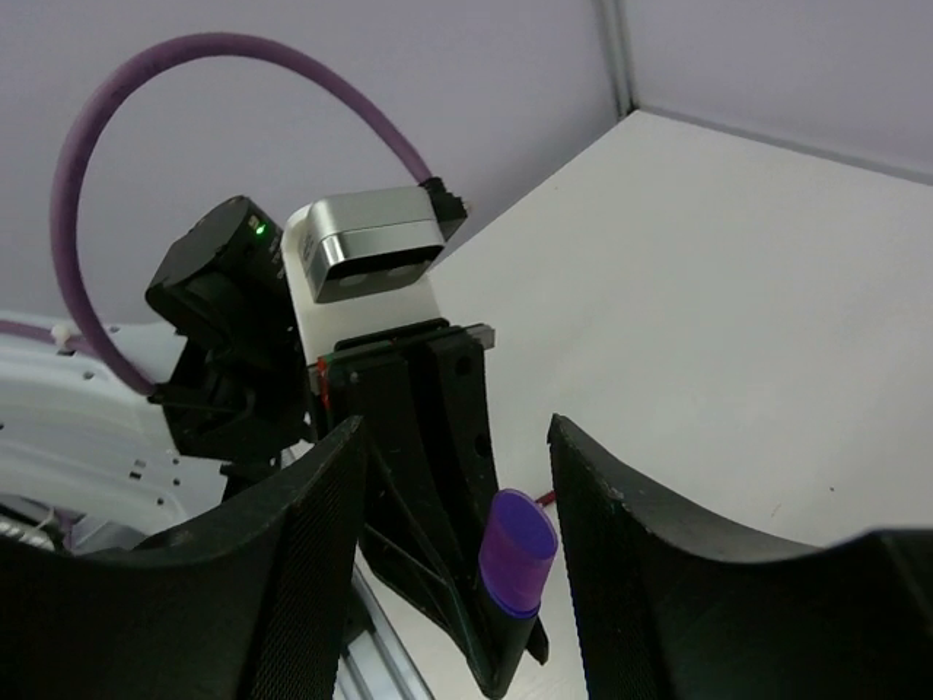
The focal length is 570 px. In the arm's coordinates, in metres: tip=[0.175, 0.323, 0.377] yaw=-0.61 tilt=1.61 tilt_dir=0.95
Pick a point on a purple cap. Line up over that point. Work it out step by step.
Purple cap: at (519, 540)
Spot straight below the gripper: (500, 498)
Offset right in the picture ≈ 0.004 m
Offset up in the picture ≈ -0.013 m
Picture right, in the arm's axes = (cos(yaw), sin(yaw)) = (cos(-0.61), sin(-0.61)) = (0.820, -0.573)
Picture up, in the arm's axes = (-sin(yaw), cos(yaw)) = (0.573, 0.820)
Move = offset right × picture right + offset up × picture up = 0.004 × (0.820, -0.573) + (-0.013) × (0.573, 0.820) = (-0.004, -0.013) m
New position = tip + move = (0.175, 0.323) + (-0.004, -0.013) = (0.171, 0.310) m
Distance to move = √((-0.004)² + (-0.013)²) = 0.014 m
Already lined up (within 0.02 m)? 0.014 < 0.02, so yes
